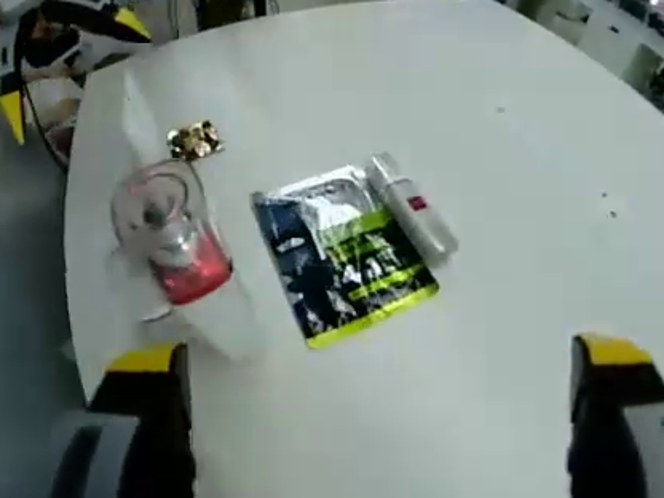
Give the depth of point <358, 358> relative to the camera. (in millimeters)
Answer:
245 mm.
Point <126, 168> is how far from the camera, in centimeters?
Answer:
34.1 cm.
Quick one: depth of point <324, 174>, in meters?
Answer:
0.339 m.
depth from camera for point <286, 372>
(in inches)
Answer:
9.4 in.
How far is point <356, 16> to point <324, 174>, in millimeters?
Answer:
471 mm.
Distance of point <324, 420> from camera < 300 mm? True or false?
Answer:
True.
